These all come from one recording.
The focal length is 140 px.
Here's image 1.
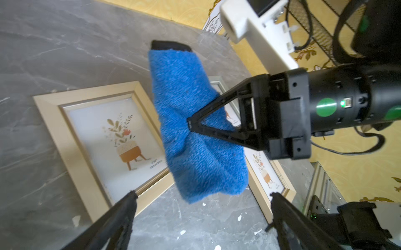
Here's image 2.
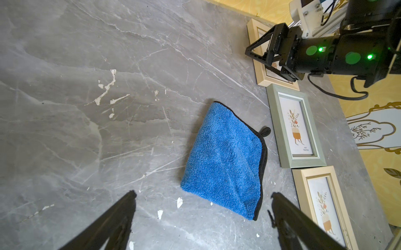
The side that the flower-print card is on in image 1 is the left.
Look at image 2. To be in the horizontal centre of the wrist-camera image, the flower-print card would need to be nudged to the left.
